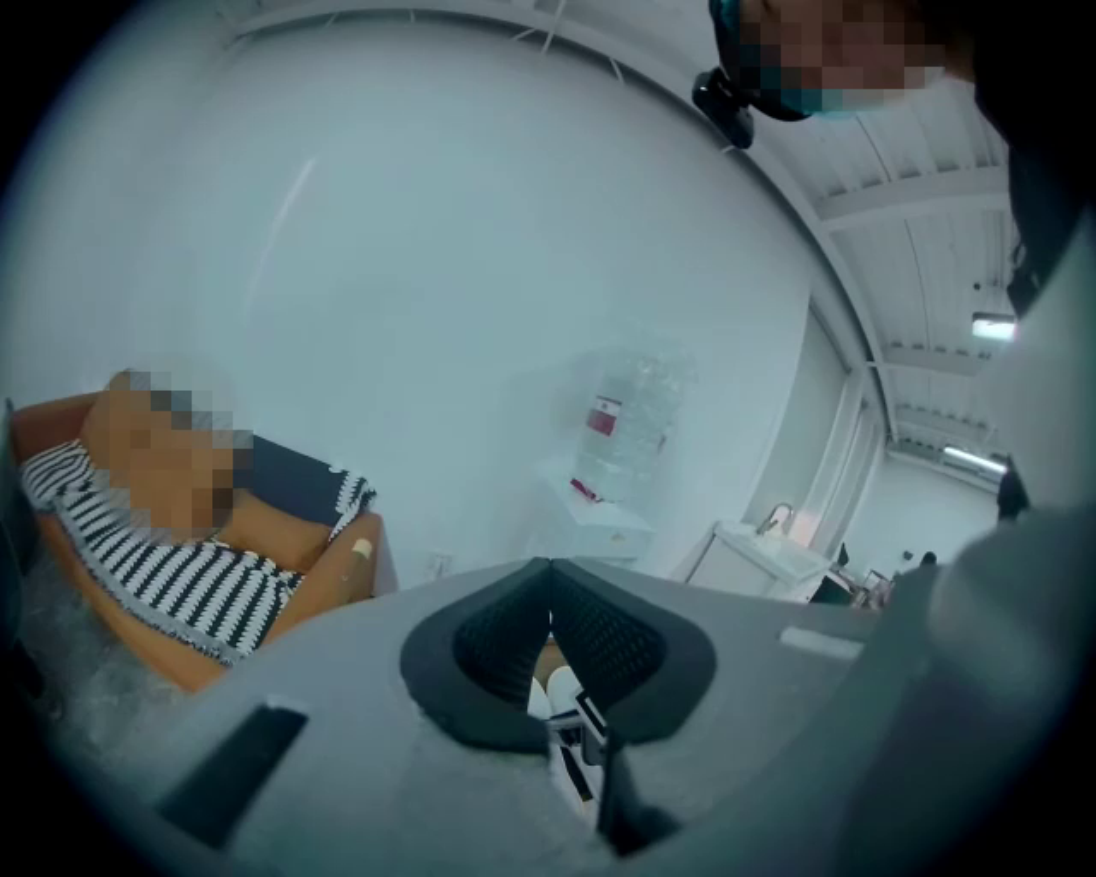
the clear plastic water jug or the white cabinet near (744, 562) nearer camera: The clear plastic water jug
